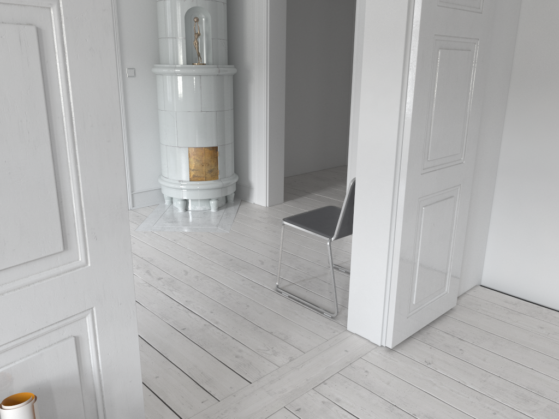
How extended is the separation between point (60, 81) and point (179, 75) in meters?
3.29

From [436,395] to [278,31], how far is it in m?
3.43

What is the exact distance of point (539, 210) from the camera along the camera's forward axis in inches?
112

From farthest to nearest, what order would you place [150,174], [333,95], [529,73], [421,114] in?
[333,95]
[150,174]
[529,73]
[421,114]

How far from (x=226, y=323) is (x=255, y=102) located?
256cm

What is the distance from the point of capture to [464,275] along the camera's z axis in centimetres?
298

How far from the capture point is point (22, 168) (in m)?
1.02

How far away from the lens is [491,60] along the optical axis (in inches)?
102

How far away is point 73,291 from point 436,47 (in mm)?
1746

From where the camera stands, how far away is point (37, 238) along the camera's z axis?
3.50 ft

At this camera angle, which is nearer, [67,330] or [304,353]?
[67,330]

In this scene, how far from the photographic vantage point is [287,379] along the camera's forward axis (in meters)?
2.17

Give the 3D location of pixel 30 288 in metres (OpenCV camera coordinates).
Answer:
(-0.55, 0.18, 1.08)

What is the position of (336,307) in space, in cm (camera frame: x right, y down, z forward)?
(31, 55, 268)

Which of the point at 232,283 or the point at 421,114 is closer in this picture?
the point at 421,114

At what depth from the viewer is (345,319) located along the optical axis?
8.86 feet

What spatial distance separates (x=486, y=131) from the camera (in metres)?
2.76

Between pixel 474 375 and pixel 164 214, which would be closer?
pixel 474 375

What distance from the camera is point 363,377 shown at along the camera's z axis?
2.20 meters

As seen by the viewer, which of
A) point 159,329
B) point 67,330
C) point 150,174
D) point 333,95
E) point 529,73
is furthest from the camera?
point 333,95

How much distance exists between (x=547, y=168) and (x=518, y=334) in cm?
96

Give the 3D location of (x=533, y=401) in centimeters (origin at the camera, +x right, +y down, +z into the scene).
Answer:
(108, 83, 206)

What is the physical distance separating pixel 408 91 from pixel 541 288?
65.8 inches
